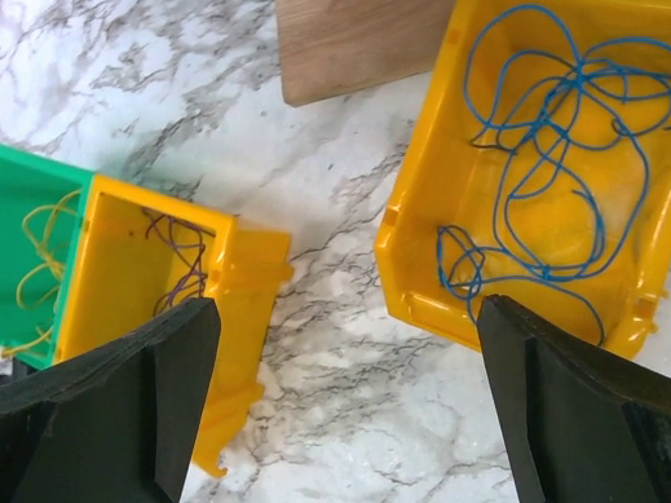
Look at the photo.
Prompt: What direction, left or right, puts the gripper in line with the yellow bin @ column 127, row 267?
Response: Left.

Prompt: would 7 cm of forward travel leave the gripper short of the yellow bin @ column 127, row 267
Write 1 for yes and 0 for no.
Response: 1

